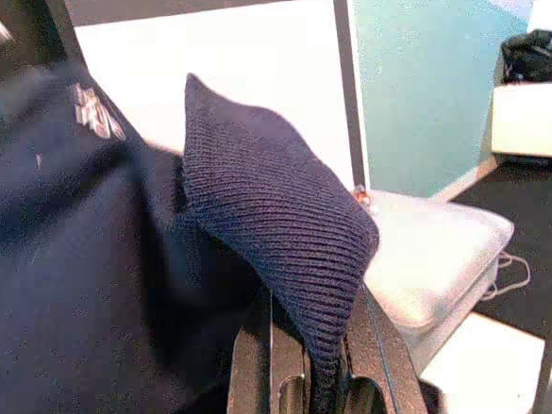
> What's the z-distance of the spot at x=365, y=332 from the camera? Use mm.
72 millimeters
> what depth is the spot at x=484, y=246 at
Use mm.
883 millimeters
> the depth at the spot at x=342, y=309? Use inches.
2.7 inches
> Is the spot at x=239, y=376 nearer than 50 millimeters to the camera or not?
No
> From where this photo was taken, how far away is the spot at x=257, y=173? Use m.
0.081 meters
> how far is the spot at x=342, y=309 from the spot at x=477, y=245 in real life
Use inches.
36.8 inches
